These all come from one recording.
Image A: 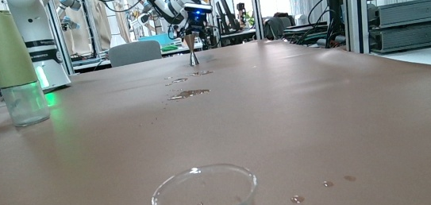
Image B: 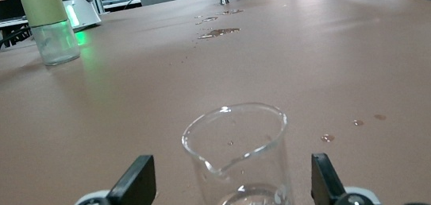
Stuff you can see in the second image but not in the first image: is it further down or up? down
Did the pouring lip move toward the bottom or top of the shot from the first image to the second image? top
